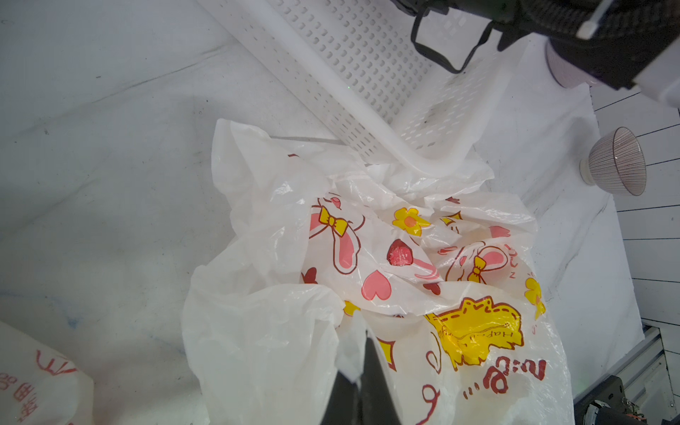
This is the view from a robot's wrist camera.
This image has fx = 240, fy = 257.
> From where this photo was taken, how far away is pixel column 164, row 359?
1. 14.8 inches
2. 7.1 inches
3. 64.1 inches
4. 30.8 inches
2. 7.1 inches
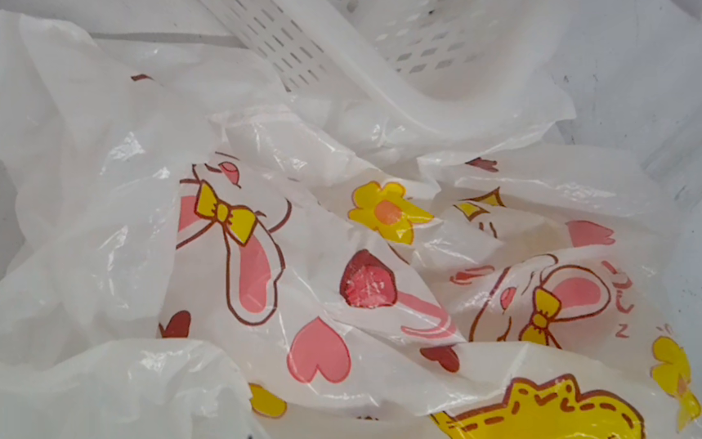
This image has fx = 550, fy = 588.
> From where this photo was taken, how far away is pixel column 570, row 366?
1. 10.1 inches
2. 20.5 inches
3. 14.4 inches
1. 10.1 inches
